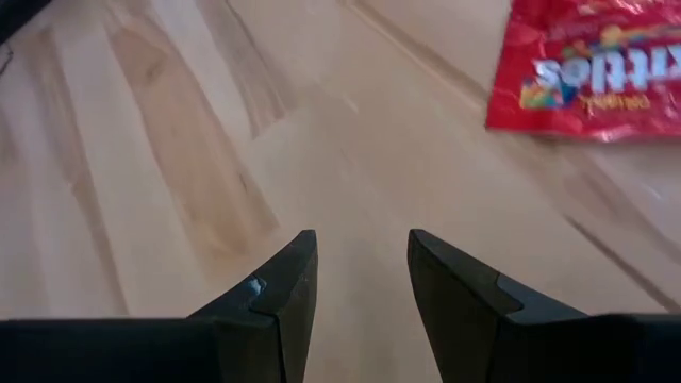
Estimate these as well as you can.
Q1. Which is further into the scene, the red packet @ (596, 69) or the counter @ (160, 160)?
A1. the counter

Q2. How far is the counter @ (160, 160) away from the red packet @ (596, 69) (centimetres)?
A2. approx. 20.9 centimetres

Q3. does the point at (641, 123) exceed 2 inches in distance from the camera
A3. yep

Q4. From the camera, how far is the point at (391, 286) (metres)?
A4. approx. 0.130 metres

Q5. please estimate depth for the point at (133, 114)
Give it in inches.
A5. approx. 8.6 inches

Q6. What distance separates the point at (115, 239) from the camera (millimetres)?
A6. approx. 187 millimetres

